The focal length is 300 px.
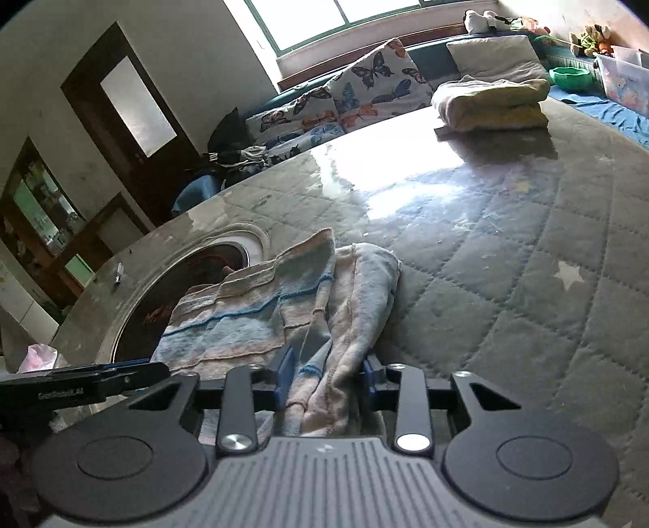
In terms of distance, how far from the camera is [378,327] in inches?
5.65

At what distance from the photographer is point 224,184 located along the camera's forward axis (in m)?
1.54

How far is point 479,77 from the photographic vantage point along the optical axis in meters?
1.29

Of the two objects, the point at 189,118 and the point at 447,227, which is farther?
the point at 189,118

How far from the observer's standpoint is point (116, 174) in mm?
2137

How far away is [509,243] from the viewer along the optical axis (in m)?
0.18

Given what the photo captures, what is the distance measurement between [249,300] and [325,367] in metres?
0.11

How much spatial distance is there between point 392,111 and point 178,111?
154.6 centimetres

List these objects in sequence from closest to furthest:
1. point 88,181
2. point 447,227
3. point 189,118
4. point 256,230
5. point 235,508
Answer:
point 235,508
point 447,227
point 256,230
point 189,118
point 88,181

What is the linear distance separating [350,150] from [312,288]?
333mm

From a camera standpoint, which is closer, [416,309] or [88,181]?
[416,309]

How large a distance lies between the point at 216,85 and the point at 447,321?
7.276ft

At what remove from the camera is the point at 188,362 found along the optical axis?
8.20 inches

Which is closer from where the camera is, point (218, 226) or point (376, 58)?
point (218, 226)

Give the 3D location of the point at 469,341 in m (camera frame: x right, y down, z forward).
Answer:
(0.080, 0.032, 0.150)

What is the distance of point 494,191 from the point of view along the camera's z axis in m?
0.23

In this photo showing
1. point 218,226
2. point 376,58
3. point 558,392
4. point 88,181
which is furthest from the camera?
point 88,181

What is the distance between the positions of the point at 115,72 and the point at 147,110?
536 mm

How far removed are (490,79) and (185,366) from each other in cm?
190.5

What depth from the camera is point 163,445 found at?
0.05 metres

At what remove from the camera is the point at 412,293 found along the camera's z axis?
0.19 m

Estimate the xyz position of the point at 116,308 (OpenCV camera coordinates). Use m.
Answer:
(-0.354, 0.046, 0.428)

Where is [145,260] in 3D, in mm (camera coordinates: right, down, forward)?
(-353, -42, 522)
